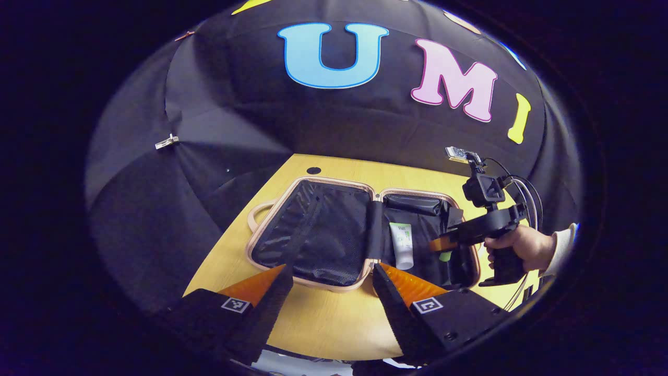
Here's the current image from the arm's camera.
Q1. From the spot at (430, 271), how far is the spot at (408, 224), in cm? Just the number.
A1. 16.3

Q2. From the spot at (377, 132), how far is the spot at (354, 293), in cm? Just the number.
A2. 56.7

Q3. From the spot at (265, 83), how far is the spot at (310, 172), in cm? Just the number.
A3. 43.0

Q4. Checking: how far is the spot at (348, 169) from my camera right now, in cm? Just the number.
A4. 66.1

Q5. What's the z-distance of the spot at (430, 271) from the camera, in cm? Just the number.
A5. 29.3

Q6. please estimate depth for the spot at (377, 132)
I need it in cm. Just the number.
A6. 55.8

